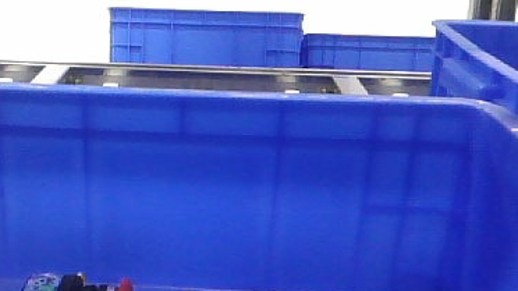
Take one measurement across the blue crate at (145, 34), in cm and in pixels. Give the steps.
Real span ≈ 42.3 cm
Edge pixels: (111, 34), (301, 40)
Span in pixels = √((301 - 111)² + (40 - 34)²) = 190 px
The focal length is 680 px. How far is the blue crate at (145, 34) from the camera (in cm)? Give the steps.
Depth = focal length · real span / span in pixels = 680 · 42.3 / 190 = 151.4 cm
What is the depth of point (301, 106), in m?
0.476
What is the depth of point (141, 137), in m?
0.490
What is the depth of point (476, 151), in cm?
46.8
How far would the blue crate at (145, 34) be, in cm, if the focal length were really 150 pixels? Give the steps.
Depth = focal length · real span / span in pixels = 150 · 42.3 / 190 = 33.4 cm
